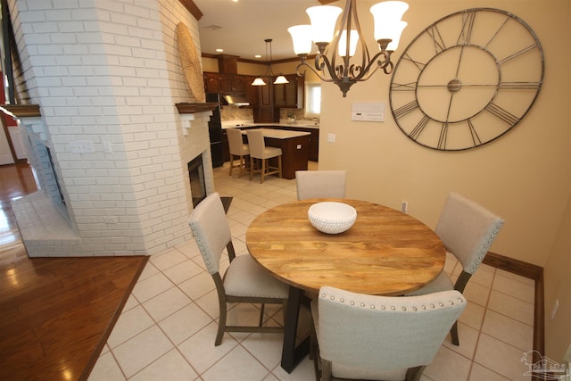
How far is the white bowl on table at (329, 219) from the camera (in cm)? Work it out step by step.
Edges: (307, 216), (357, 216)
Physical size ≈ 29.4 cm
Size in pixels = 357 − 307 = 50 px
Focal length ≈ 260 px
Distance = focal length × physical size / size in pixels = 260 × 29.4 / 50 = 152.9 cm
